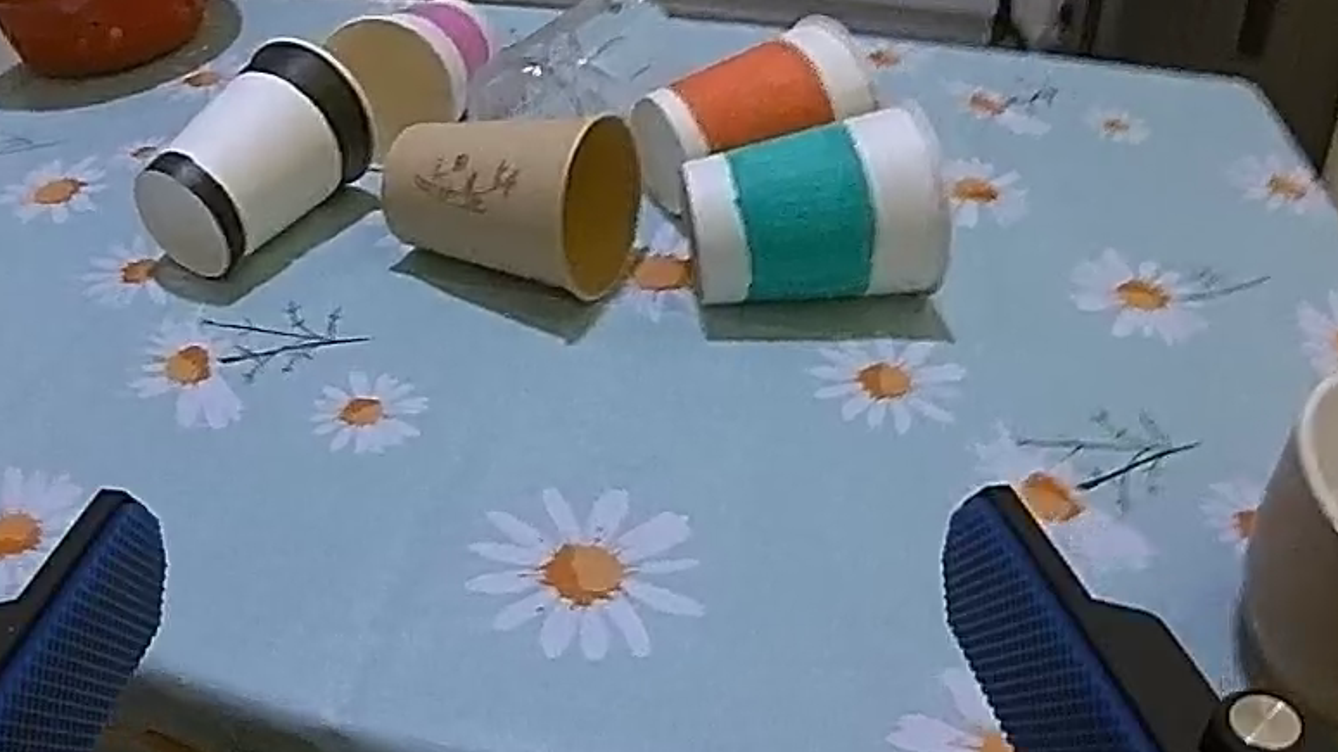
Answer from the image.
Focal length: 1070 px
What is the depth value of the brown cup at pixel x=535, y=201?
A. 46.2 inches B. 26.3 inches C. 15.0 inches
C
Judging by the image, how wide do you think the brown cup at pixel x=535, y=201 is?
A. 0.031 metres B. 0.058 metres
B
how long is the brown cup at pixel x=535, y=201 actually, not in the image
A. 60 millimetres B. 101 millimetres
B
